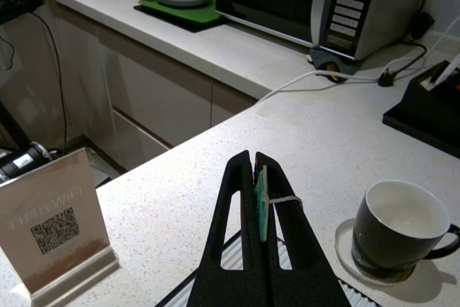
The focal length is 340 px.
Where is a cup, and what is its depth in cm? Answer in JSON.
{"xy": [403, 221], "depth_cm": 41.9}
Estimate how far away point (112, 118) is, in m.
1.485
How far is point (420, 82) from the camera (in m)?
0.656
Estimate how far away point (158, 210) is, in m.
0.484
